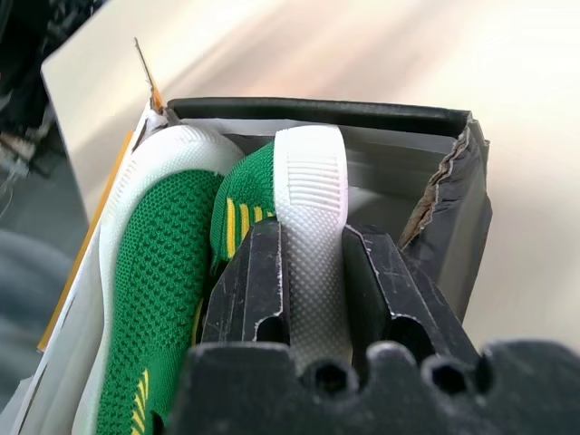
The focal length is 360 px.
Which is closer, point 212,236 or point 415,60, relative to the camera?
point 212,236

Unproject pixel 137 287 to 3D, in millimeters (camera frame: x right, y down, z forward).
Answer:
(-50, 24, 121)

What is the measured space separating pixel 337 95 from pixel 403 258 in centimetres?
17.9

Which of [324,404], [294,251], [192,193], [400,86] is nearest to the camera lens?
[324,404]

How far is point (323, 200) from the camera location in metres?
0.096

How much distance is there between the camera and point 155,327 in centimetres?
11.4

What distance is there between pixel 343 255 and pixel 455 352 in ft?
0.117

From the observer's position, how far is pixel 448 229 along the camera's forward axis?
0.310ft

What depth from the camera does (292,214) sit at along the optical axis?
94mm

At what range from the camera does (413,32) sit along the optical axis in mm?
225

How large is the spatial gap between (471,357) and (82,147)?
40.5 centimetres

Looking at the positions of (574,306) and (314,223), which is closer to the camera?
(314,223)

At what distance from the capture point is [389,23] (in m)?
0.239

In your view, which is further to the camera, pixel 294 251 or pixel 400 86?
pixel 400 86

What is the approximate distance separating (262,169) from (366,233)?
39mm

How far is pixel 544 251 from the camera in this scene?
143mm

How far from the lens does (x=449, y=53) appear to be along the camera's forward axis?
0.204 meters

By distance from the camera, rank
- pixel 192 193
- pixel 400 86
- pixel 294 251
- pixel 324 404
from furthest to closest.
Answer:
pixel 400 86
pixel 192 193
pixel 294 251
pixel 324 404

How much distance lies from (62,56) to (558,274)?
60.9 centimetres

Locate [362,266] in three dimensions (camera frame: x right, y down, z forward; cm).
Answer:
(1.6, 1.0, 7.6)

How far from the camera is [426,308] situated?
0.064m

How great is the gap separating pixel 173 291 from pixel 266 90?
0.198m

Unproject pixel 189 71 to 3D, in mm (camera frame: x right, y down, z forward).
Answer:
(-90, -138, 337)
